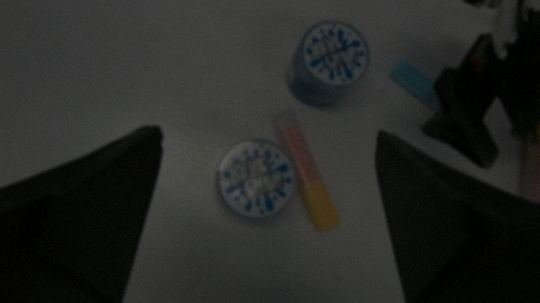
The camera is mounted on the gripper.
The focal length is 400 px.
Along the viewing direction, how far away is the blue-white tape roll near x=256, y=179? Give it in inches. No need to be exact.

Estimated at 12 inches.

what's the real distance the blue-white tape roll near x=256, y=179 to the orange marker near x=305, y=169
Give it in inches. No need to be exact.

It's about 3 inches.

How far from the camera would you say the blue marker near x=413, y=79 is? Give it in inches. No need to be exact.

Roughly 16 inches.

